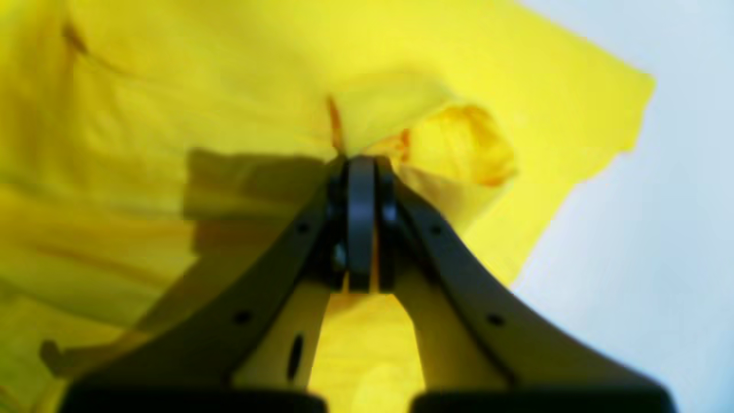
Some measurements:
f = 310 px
(1) Estimate the distance from the camera to the spot at pixel 408,193. Round it. Answer in a sentence.
Solution: The depth is 10 cm.
(2) What's the distance between the spot at pixel 298,303 and the spot at pixel 608,293? Round it. Tell me briefly.
Solution: Around 19 cm.
(3) Estimate how far from the lens the spot at pixel 638,129 is. Round it. Tell me briefly.
Solution: Roughly 16 cm.
